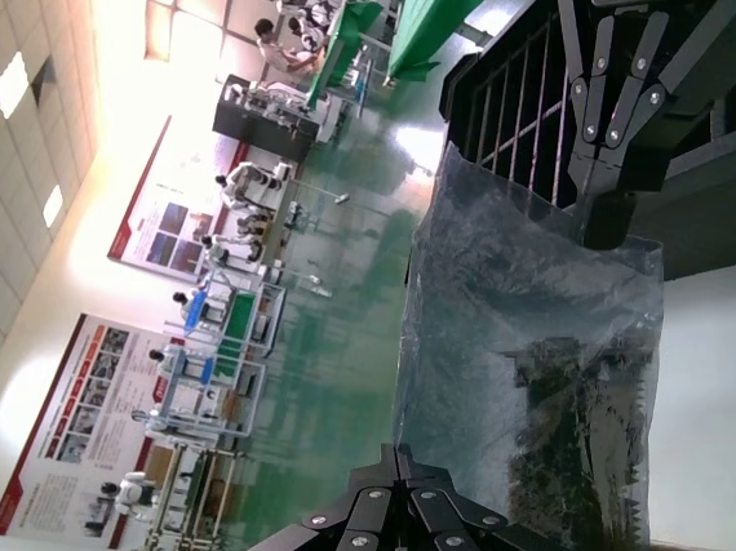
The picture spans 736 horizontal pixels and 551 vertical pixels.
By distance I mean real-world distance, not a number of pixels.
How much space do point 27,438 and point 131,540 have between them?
1.767 meters

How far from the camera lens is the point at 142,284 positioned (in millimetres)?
6842

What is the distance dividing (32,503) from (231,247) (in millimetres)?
3842

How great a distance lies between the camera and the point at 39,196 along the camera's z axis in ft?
19.816

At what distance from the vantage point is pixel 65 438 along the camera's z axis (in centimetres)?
625.5

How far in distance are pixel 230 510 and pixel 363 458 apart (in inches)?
138.40

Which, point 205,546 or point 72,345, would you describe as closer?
point 205,546

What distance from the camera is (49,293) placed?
655.0cm

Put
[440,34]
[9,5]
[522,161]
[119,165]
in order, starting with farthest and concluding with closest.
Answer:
[119,165], [9,5], [440,34], [522,161]

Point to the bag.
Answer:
(509, 318)

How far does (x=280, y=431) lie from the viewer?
4729mm

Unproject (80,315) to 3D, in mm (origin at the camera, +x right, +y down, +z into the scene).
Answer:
(-3717, 517, 6574)

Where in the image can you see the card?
[575, 418]

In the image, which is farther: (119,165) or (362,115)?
(119,165)

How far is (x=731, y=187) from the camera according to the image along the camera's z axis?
31.9 centimetres

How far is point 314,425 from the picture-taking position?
3.910 meters

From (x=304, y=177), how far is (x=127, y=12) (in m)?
3.157

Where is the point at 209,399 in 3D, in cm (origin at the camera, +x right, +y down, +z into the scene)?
(-198.3, 155.6, 638.4)

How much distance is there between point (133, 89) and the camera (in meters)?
7.380
